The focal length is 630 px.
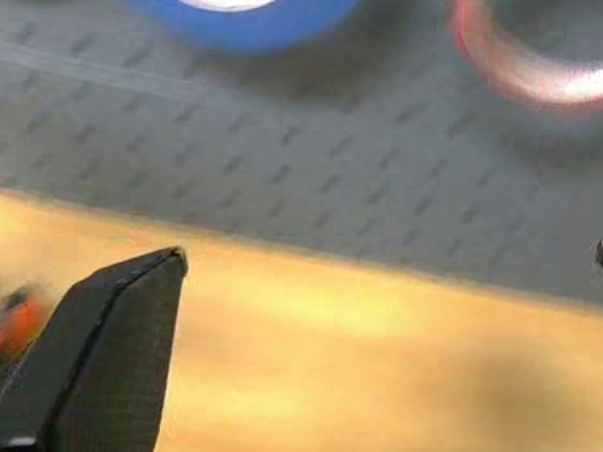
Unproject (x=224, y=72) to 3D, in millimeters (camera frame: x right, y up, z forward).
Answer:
(-33, 66, 270)

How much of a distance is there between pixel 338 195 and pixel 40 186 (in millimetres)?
157

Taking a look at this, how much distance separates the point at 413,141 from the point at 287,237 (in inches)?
3.65

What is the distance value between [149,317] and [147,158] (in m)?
0.235

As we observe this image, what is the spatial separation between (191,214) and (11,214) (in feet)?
0.318

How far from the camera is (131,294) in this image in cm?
8.3

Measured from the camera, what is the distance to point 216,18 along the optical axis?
215 mm

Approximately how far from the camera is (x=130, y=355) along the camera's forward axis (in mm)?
81

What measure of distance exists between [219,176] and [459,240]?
127mm

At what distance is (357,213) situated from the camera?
0.323 m

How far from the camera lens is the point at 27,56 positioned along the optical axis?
278 millimetres

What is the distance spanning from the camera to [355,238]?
13.19 inches

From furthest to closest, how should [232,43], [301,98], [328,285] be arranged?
[328,285]
[301,98]
[232,43]

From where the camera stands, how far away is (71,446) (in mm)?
65

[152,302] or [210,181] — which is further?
[210,181]

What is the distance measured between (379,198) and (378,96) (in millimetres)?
62

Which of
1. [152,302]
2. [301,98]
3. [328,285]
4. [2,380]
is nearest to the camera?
[2,380]

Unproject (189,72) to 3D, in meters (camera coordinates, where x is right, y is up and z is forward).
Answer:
(-0.048, 0.066, 0.273)

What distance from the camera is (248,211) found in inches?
13.00

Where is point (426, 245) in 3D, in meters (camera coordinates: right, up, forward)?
(0.066, -0.010, 0.331)

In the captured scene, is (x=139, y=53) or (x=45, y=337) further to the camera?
(x=139, y=53)

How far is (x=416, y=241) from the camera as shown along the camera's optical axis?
0.330 m
